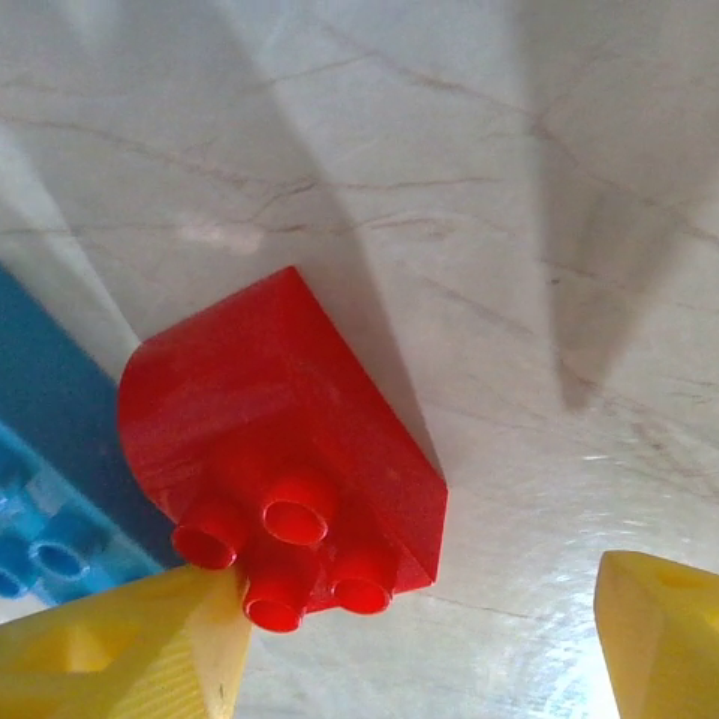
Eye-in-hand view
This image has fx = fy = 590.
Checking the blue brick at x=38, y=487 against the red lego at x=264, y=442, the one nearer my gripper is the red lego.
